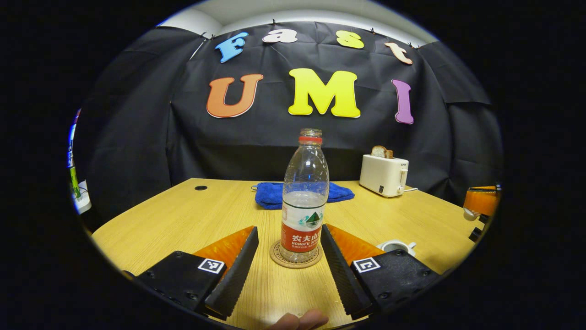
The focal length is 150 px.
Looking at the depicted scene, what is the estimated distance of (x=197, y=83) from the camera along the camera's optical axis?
21.56 inches

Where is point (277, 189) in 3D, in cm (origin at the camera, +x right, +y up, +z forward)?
(-4.7, -7.6, 46.9)

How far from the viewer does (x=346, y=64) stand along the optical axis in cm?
54.3

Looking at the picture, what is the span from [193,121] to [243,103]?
0.280 meters

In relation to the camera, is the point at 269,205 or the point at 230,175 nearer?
the point at 269,205

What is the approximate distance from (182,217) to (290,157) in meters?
0.469

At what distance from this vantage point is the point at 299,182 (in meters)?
0.159

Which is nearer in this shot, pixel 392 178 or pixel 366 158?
pixel 392 178

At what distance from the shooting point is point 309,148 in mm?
166

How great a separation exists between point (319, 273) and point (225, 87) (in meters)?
0.838

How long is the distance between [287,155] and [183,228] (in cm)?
48.5

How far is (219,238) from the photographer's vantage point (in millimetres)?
224

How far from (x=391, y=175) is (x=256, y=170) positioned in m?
0.538

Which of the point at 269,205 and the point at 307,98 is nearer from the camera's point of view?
the point at 269,205

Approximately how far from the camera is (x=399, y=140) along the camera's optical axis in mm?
605

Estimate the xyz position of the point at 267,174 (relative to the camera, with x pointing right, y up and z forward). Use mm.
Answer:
(-106, -30, 632)

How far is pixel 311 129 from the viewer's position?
0.558 feet

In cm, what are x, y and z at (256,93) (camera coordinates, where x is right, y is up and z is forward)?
(-16.2, 38.8, 57.4)

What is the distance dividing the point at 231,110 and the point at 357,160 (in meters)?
0.636

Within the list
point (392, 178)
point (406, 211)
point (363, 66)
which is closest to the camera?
point (406, 211)

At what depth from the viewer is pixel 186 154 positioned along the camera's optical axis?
0.610 m

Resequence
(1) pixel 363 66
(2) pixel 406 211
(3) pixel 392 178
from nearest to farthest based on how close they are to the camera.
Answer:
(2) pixel 406 211 → (3) pixel 392 178 → (1) pixel 363 66

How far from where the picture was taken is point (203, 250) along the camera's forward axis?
0.082 metres
